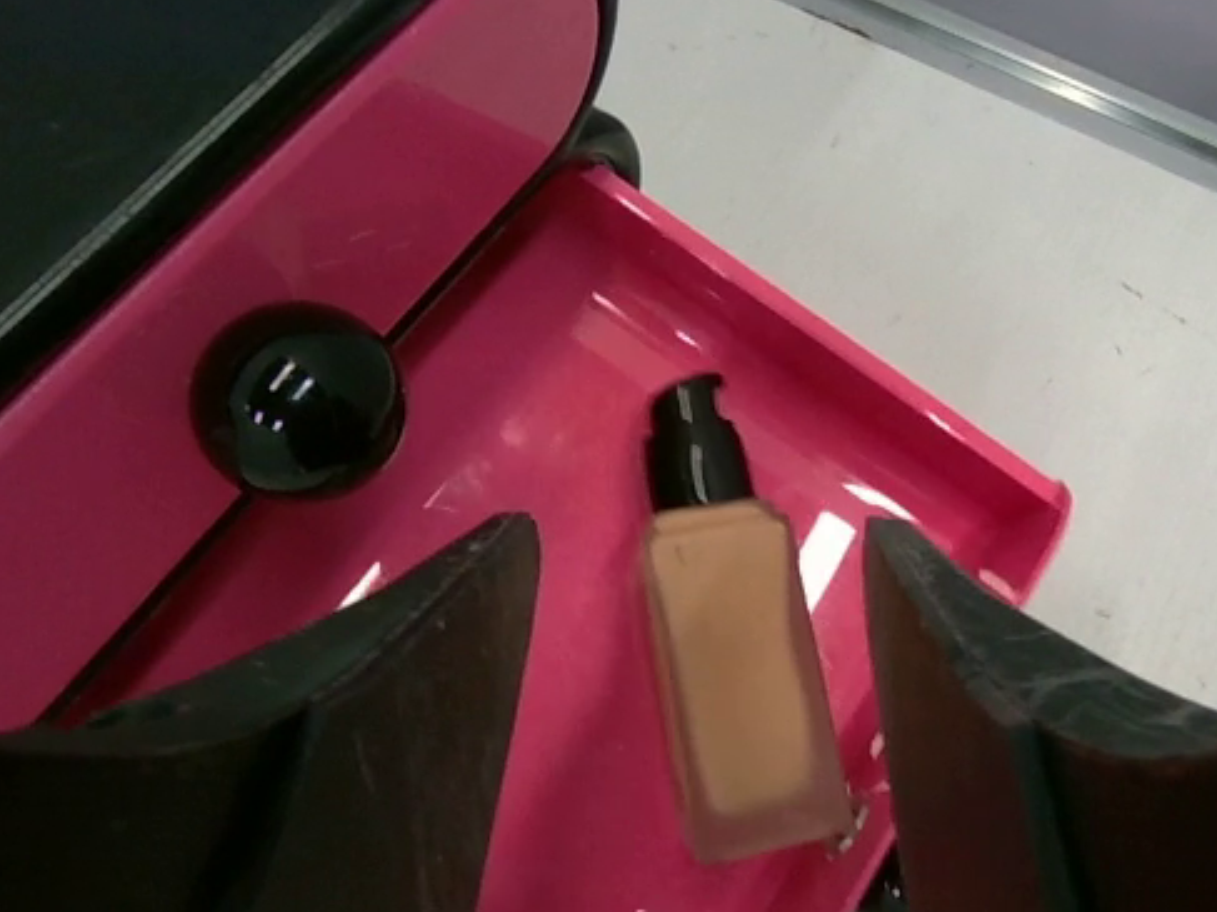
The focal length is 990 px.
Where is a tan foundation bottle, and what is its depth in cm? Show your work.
Pixel: (758, 770)
Edges: (675, 386), (774, 848)
Span in pixels = √((774 - 675)² + (848 - 386)²) = 472 px
True span ≈ 10.2 cm
Depth = focal length · true span / span in pixels = 990 · 10.2 / 472 = 21.4 cm
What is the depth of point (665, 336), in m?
0.244
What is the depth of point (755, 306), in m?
0.220
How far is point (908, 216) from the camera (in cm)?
33.8
